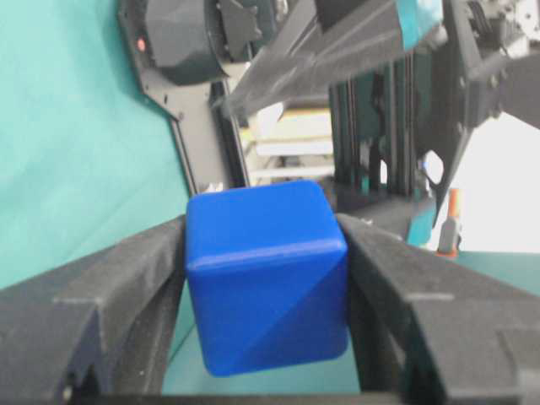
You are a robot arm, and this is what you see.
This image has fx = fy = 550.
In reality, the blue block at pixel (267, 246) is 3.7 centimeters wide.
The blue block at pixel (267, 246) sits 12.9 centimeters from the camera.
